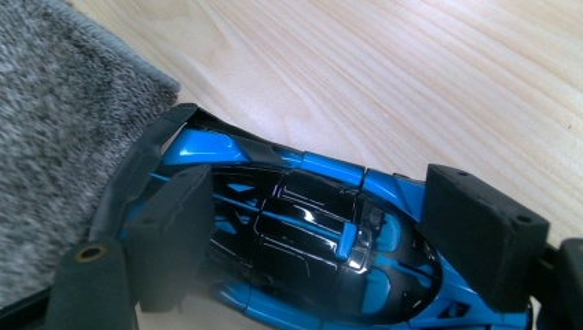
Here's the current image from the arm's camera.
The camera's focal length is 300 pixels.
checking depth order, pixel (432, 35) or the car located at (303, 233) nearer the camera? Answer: the car located at (303, 233)
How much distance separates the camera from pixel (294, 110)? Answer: about 15.7 cm
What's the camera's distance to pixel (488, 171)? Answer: about 13.3 cm
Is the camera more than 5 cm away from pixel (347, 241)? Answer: yes
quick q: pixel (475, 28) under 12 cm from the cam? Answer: no
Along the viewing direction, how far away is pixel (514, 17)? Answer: about 17.2 cm
